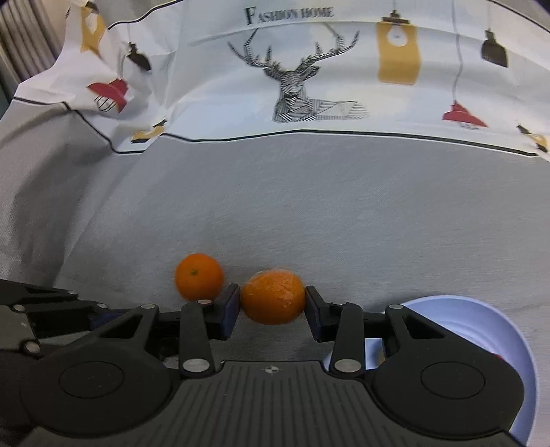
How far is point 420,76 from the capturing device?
0.28 m

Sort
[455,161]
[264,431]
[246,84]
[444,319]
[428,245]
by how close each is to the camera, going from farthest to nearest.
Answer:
[246,84]
[455,161]
[428,245]
[444,319]
[264,431]

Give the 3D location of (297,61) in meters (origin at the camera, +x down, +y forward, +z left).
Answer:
(-0.250, 0.318, -0.037)

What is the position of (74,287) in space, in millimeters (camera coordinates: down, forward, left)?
(63, 221, 223)

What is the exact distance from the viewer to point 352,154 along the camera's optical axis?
25.9cm

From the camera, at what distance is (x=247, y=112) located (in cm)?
33.6

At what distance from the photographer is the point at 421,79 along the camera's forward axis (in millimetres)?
283

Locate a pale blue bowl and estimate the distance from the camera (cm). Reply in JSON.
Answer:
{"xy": [481, 316], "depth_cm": 13.4}

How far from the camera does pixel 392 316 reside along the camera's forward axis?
0.08 meters

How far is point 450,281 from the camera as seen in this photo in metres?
0.17

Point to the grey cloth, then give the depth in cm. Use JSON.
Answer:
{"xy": [309, 206], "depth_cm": 23.4}

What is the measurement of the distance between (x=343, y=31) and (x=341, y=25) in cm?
1.0

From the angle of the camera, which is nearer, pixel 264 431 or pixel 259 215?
pixel 264 431

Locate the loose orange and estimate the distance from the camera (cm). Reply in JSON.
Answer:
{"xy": [198, 276], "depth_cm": 18.2}

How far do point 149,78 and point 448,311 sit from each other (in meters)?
0.51

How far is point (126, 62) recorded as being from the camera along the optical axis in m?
0.29

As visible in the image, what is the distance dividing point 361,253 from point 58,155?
35.4 cm

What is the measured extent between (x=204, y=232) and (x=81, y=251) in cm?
16.4

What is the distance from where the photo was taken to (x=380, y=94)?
30.6cm

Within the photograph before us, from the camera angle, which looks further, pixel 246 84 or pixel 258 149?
pixel 246 84
